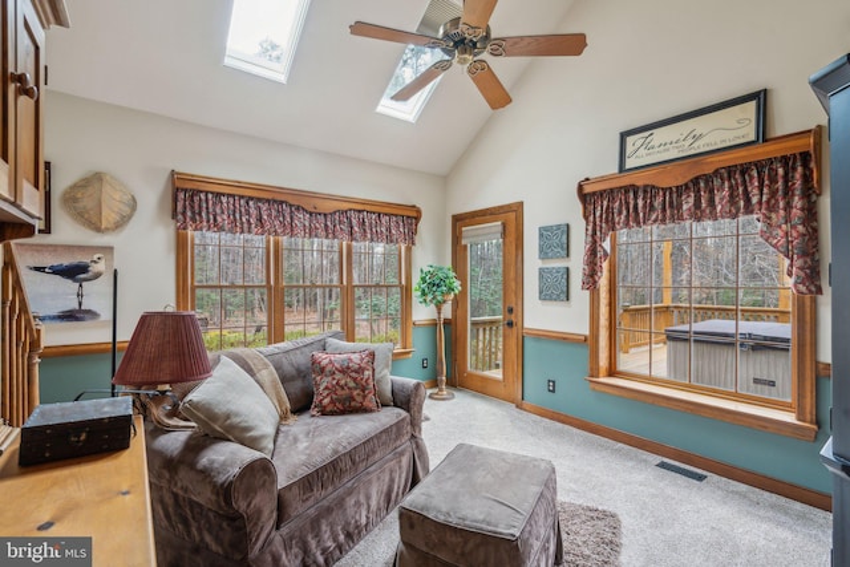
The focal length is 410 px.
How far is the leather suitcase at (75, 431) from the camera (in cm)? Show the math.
Edge pixels: (20, 438), (133, 418)
Physical size ≈ 35.8 cm
Apparent size = √((133 − 20)² + (438 − 418)²) = 115 px
Depth = focal length × physical size ÷ apparent size = 410 × 35.8 ÷ 115 = 127.6 cm
